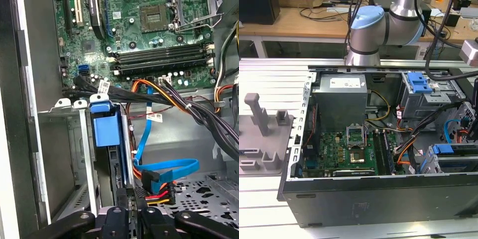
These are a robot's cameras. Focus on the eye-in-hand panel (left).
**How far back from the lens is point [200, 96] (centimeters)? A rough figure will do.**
31

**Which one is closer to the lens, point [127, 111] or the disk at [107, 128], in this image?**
disk at [107, 128]

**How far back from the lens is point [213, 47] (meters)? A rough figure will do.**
0.29

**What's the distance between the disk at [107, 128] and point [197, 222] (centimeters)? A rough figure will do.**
10

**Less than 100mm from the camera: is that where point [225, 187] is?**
no

